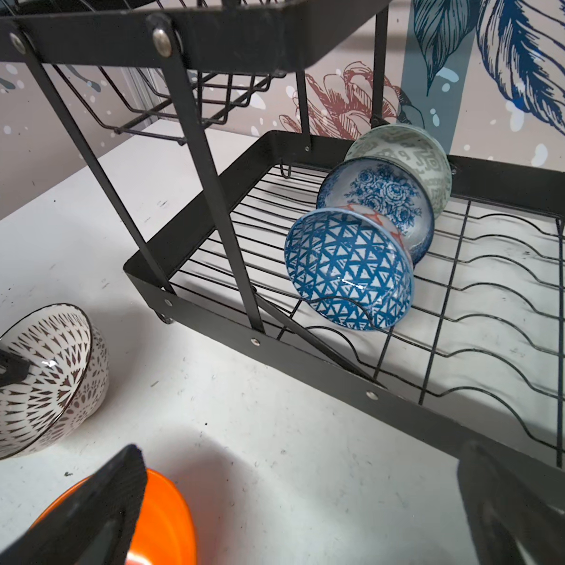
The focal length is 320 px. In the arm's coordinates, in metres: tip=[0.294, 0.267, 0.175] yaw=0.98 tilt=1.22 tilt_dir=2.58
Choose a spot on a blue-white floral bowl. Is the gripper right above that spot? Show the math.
Blue-white floral bowl: at (368, 181)
Spot straight below the gripper: (319, 535)
Error right in the image ~ 0.064 m
Error up in the image ~ 0.246 m
Image right, in the arm's axes = (cos(yaw), sin(yaw)) = (cos(0.98), sin(0.98)) = (0.557, 0.830)
Image up, in the arm's axes = (-sin(yaw), cos(yaw)) = (-0.830, 0.557)
Move = error right * image right + error up * image up = 0.064 * (0.557, 0.830) + 0.246 * (-0.830, 0.557) = (-0.169, 0.190) m
New position = tip + move = (0.294, 0.267) + (-0.169, 0.190) = (0.125, 0.457) m
Distance to move = sqrt((-0.169)**2 + 0.190**2) = 0.254 m
Lined up (within 0.02 m)? 0.254 >= 0.02, so no
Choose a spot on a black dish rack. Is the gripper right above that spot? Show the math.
Black dish rack: at (278, 42)
Spot straight below the gripper: (319, 535)
Error right in the image ~ 0.000 m
Error up in the image ~ 0.090 m
Image right, in the arm's axes = (cos(yaw), sin(yaw)) = (cos(0.98), sin(0.98)) = (0.557, 0.830)
Image up, in the arm's axes = (-sin(yaw), cos(yaw)) = (-0.830, 0.557)
Move = error right * image right + error up * image up = 0.000 * (0.557, 0.830) + 0.090 * (-0.830, 0.557) = (-0.075, 0.050) m
New position = tip + move = (0.294, 0.267) + (-0.075, 0.050) = (0.219, 0.317) m
Distance to move = sqrt((-0.075)**2 + 0.050**2) = 0.090 m
Lined up (within 0.02 m)? 0.090 >= 0.02, so no
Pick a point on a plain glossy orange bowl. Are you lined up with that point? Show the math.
Plain glossy orange bowl: at (165, 528)
Spot straight below the gripper: (319, 535)
Error right in the image ~ -0.095 m
Error up in the image ~ 0.001 m
Image right, in the arm's axes = (cos(yaw), sin(yaw)) = (cos(0.98), sin(0.98)) = (0.557, 0.830)
Image up, in the arm's axes = (-sin(yaw), cos(yaw)) = (-0.830, 0.557)
Move = error right * image right + error up * image up = -0.095 * (0.557, 0.830) + 0.001 * (-0.830, 0.557) = (-0.054, -0.078) m
New position = tip + move = (0.294, 0.267) + (-0.054, -0.078) = (0.240, 0.189) m
Distance to move = sqrt((-0.054)**2 + (-0.078)**2) = 0.095 m
Lined up (within 0.02 m)? 0.095 >= 0.02, so no
